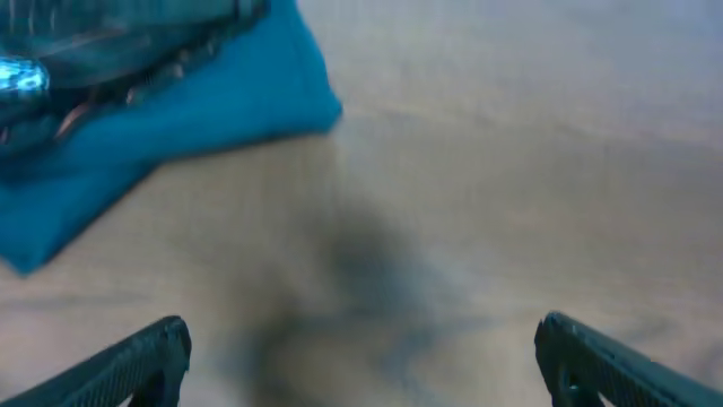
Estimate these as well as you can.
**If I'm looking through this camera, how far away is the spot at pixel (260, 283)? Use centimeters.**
Approximately 25.0 centimeters.

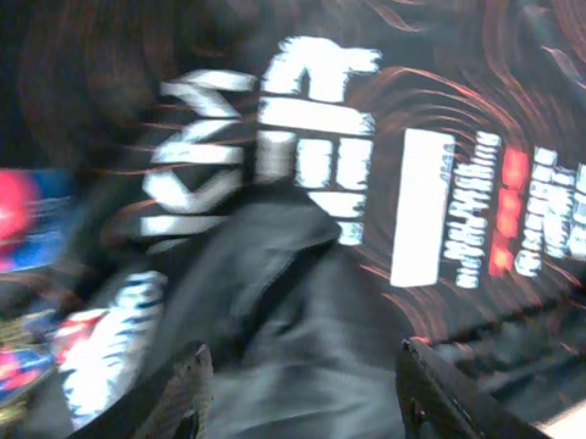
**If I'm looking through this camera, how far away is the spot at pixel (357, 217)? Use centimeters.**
Approximately 19.8 centimeters.

